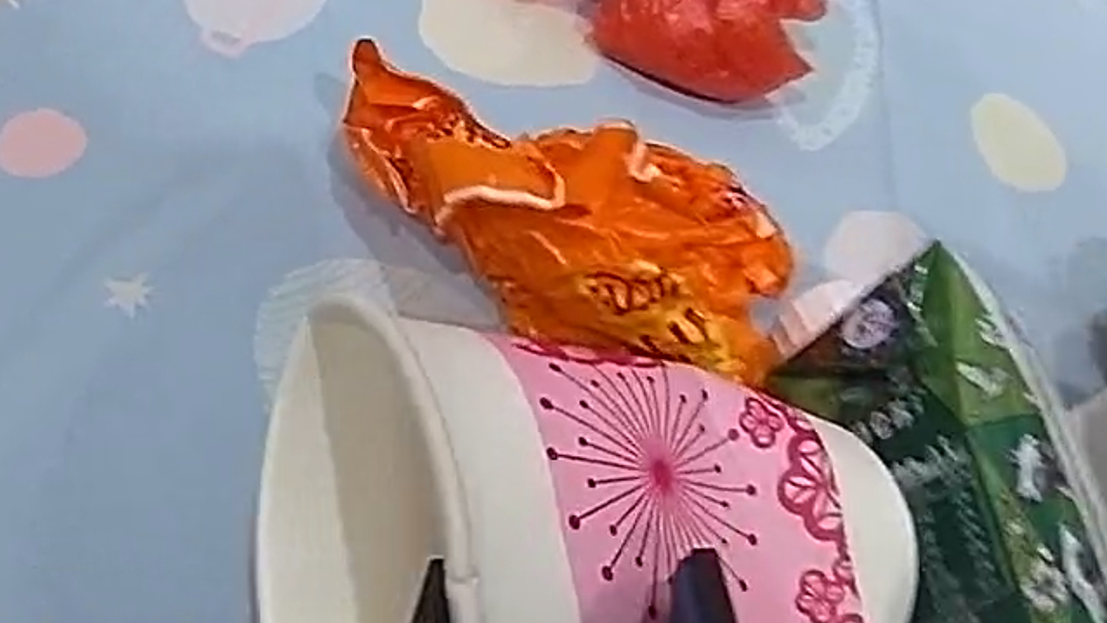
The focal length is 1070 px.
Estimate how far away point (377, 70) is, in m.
0.194
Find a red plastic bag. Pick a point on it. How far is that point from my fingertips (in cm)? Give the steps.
Where the fingertips would meet: at (568, 589), depth ~ 13.1 cm
Red plastic bag: at (715, 40), depth ~ 24.9 cm
Forward = object depth - fingertip depth = 24.9 - 13.1 = 11.8 cm
Right of the fingertips ~ 3.5 cm
Down from the fingertips ~ -9.9 cm
Straight-line distance = sqrt(forward**2 + right**2 + down**2) = sqrt(11.8**2 + 3.5**2 + (-9.9)**2) = 15.8 cm
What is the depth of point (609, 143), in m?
0.176
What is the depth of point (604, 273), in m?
0.175
